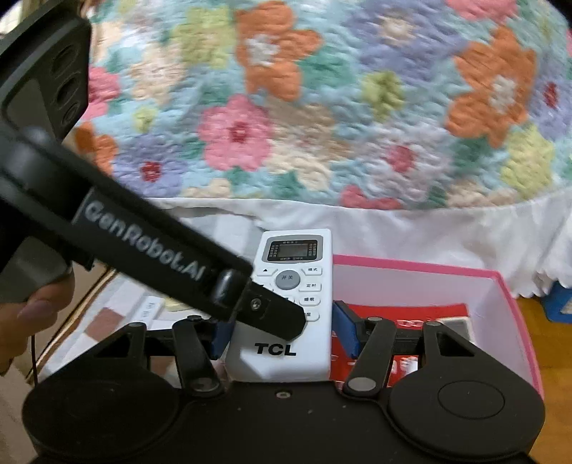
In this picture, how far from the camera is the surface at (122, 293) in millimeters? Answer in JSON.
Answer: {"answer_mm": 437}
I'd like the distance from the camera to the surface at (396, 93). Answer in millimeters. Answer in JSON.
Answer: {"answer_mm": 262}
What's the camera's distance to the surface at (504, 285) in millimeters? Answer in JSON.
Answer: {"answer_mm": 264}
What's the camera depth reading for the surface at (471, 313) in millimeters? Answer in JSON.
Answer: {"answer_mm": 326}
